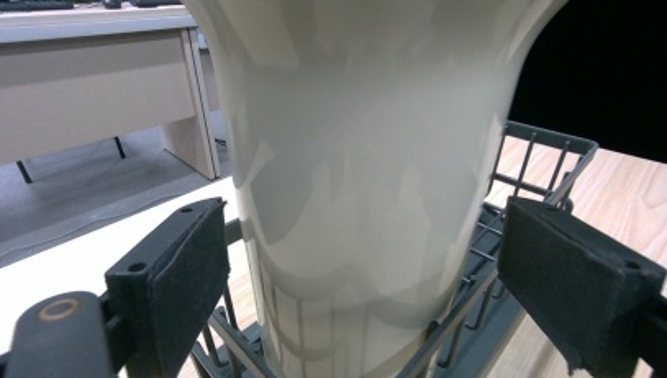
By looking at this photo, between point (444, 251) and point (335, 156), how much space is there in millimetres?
44

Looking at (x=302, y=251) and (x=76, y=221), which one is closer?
(x=302, y=251)

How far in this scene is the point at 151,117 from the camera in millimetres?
1437

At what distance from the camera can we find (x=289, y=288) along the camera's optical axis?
101mm

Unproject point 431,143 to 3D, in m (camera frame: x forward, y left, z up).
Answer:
(0.076, -0.021, 0.010)

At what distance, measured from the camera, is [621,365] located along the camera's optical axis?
6.3 centimetres

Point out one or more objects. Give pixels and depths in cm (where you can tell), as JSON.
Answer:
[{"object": "basket", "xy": [538, 161]}, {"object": "tumbler", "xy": [358, 157], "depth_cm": 7.5}]

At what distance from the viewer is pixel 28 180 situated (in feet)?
5.69

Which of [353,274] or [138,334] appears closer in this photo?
[138,334]

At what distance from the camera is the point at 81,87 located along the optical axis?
4.029ft

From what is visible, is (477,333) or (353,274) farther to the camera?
(477,333)

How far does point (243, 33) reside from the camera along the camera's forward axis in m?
0.07

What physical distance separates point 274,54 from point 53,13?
1.47 meters

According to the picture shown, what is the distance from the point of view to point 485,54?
69 mm

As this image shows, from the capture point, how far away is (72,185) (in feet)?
5.61

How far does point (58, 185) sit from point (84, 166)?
0.21 metres

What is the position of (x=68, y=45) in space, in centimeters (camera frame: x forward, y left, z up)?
(115.6, 87.1, 47.3)

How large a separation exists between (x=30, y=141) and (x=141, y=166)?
2.311 feet
